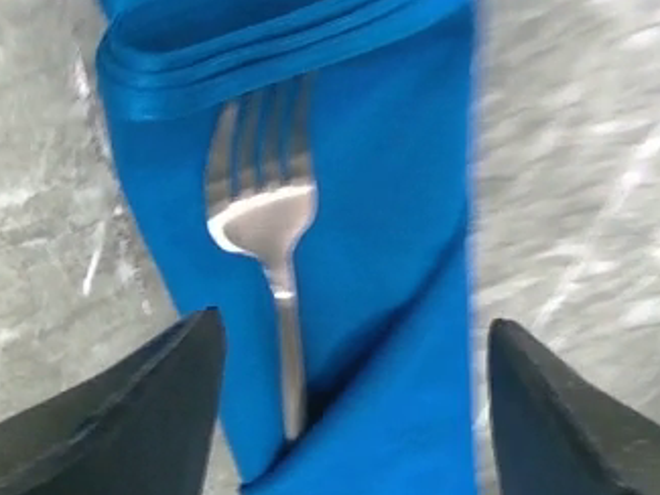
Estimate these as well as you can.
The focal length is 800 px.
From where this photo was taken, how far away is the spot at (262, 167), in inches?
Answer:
Roughly 7.4 in from the viewpoint.
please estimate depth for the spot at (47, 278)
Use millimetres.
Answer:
208 mm.
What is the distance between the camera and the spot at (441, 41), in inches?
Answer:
Roughly 6.9 in.
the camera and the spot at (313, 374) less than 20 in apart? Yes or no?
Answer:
Yes.
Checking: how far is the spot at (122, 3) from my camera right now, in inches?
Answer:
It's 6.0 in away.
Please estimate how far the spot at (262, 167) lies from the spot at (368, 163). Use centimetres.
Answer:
That's roughly 2.6 cm.
